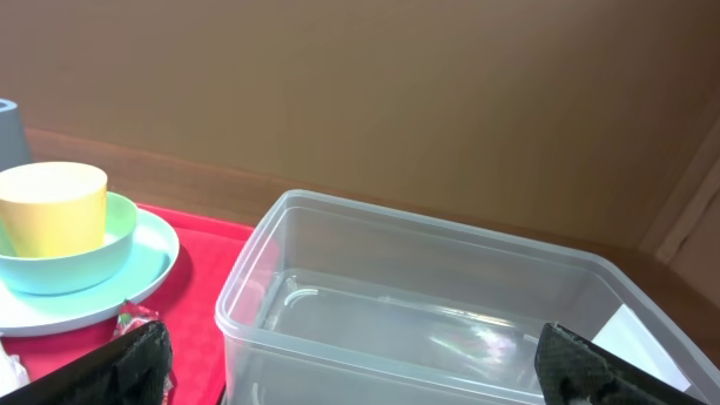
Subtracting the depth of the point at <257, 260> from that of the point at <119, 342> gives -7 in.
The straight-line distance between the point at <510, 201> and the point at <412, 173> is 7 in.
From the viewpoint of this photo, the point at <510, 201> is 25 in away.
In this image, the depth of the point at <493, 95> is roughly 22 in.
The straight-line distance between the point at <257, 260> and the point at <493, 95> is 17 in.
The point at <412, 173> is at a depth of 24 in.
